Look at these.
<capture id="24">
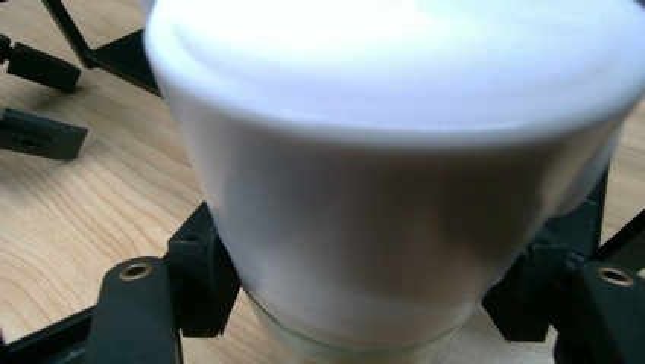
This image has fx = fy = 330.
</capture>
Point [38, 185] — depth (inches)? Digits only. 7.6
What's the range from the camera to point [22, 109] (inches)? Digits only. 9.6
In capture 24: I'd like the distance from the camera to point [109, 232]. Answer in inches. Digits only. 6.8
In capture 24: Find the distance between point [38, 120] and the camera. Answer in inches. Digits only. 7.2
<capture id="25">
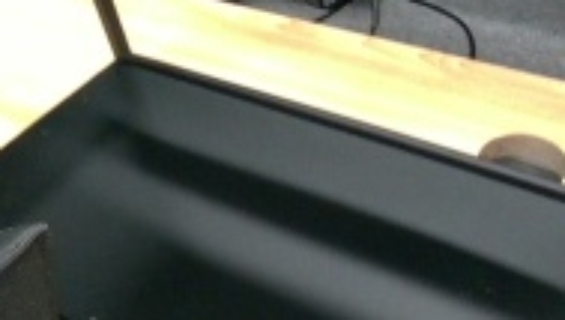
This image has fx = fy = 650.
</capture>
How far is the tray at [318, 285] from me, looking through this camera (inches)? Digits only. 11.6
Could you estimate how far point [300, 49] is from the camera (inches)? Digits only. 18.4
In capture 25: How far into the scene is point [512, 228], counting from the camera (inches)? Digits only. 12.0
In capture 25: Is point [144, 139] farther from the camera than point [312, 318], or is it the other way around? point [144, 139]
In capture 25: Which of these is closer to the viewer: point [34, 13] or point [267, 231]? point [267, 231]
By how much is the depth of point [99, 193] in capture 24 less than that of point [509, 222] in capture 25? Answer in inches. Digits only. 4.6
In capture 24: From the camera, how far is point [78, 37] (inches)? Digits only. 10.7
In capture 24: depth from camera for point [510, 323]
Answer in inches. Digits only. 3.0
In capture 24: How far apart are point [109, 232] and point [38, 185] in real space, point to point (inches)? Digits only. 2.5
